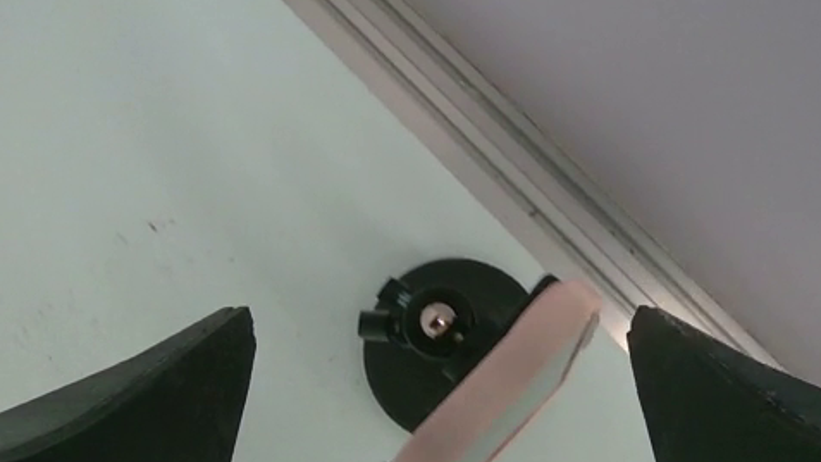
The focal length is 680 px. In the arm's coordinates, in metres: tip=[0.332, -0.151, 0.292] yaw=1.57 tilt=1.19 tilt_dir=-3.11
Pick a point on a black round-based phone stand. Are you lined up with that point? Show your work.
Black round-based phone stand: pixel (436, 343)
Where the gripper would land if it went straight down: (488, 404)
Error right in the image ~ -0.029 m
Error up in the image ~ 0.033 m
Image right, in the arm's axes = (cos(yaw), sin(yaw)) = (cos(1.57), sin(1.57)) = (0.001, 1.000)
Image up, in the arm's axes = (-sin(yaw), cos(yaw)) = (-1.000, 0.001)
Move = error right * image right + error up * image up = -0.029 * (0.001, 1.000) + 0.033 * (-1.000, 0.001) = (-0.033, -0.029) m
Target = tip + move = (0.332, -0.151) + (-0.033, -0.029) = (0.299, -0.180) m
Distance to move = sqrt((-0.033)**2 + (-0.029)**2) = 0.044 m
Lined up (within 0.02 m)? 0.044 >= 0.02, so no
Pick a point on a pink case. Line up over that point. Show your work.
Pink case: pixel (498, 387)
Where the gripper would land if it went straight down: (488, 404)
Error right in the image ~ 0.012 m
Error up in the image ~ -0.012 m (as if seen from straight overhead; perspective puts the point's pixel above the landing spot)
Image right, in the arm's axes = (cos(yaw), sin(yaw)) = (cos(1.57), sin(1.57)) = (0.001, 1.000)
Image up, in the arm's axes = (-sin(yaw), cos(yaw)) = (-1.000, 0.001)
Move = error right * image right + error up * image up = 0.012 * (0.001, 1.000) + (-0.012) * (-1.000, 0.001) = (0.012, 0.012) m
Target = tip + move = (0.332, -0.151) + (0.012, 0.012) = (0.344, -0.139) m
Distance to move = sqrt(0.012**2 + 0.012**2) = 0.017 m
Lined up to begin with (within 0.02 m)? 0.017 < 0.02, so yes
